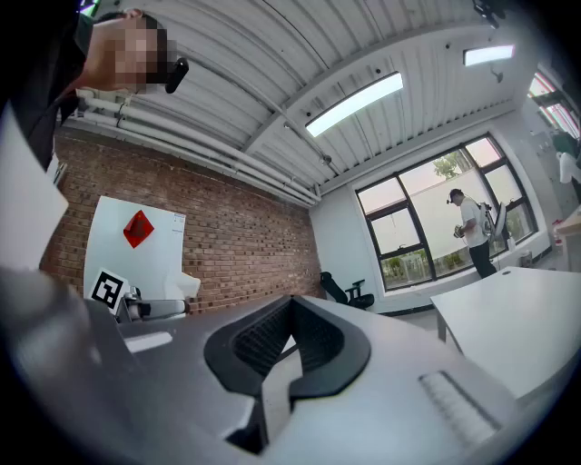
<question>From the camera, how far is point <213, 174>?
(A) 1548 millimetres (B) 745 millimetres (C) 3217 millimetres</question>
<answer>(A)</answer>
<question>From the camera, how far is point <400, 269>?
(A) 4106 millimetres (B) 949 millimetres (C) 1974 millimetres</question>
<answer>(C)</answer>
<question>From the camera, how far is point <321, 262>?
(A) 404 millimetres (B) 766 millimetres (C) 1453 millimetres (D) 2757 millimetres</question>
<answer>(D)</answer>
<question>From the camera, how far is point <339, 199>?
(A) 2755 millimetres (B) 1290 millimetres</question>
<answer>(A)</answer>
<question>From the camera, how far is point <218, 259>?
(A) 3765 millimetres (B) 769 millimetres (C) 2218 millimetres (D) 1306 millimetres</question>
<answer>(D)</answer>
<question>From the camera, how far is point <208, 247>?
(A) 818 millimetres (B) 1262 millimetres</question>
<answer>(B)</answer>
